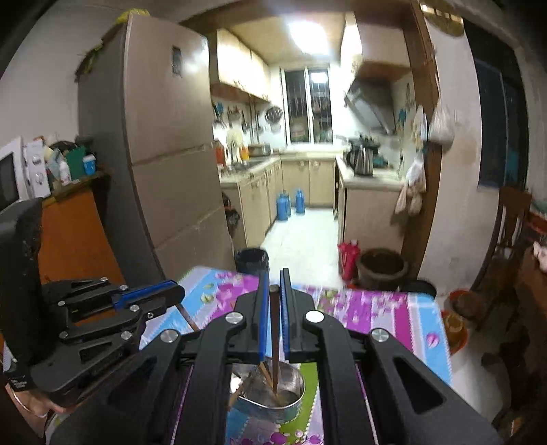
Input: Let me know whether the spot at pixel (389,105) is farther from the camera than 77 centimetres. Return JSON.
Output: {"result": true}
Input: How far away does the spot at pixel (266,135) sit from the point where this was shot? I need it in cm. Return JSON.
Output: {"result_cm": 315}
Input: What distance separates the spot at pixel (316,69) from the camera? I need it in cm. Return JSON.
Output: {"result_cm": 260}
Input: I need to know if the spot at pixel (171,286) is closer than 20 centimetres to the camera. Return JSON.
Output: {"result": true}
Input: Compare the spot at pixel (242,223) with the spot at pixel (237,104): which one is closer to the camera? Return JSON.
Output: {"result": "spot at pixel (242,223)"}
